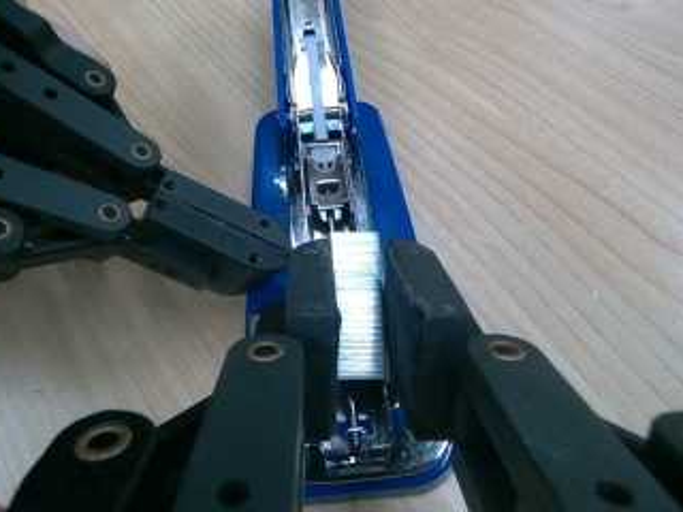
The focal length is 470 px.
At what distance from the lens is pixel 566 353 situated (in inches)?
5.64

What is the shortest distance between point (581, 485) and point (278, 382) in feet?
0.12

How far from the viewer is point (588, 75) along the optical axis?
19.8 cm

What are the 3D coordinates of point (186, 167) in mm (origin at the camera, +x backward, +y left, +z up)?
(-178, 60, 35)

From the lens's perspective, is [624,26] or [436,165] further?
[624,26]

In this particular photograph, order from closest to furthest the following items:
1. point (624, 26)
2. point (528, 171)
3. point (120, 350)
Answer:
point (120, 350)
point (528, 171)
point (624, 26)

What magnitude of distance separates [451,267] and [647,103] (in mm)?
113

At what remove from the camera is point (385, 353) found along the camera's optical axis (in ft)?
0.30

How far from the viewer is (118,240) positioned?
0.348 feet

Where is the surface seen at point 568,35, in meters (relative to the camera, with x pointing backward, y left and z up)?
(-0.211, -0.101, 0.099)

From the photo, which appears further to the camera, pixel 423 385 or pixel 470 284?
pixel 470 284

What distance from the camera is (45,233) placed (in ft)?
0.33

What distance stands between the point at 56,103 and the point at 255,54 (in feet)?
0.40

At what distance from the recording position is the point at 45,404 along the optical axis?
13.7 cm

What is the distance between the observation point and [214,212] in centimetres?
11.7

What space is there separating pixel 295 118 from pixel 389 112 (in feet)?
0.19

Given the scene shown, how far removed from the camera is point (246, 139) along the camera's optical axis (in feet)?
0.61

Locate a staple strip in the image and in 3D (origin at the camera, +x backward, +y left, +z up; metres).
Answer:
(357, 306), at (-0.095, -0.003, -0.010)
